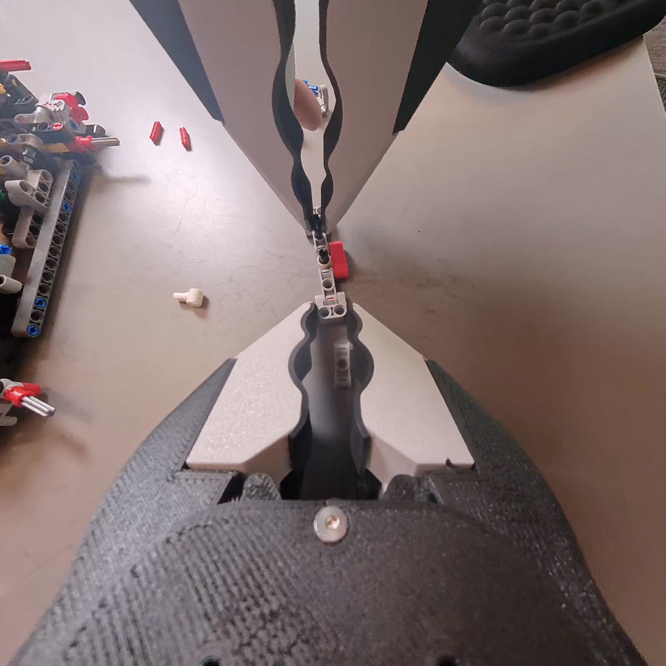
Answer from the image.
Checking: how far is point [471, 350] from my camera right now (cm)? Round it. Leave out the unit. 15
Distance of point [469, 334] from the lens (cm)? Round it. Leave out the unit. 15
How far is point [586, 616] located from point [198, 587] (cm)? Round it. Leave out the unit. 6
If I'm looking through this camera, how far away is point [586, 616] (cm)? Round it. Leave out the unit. 4
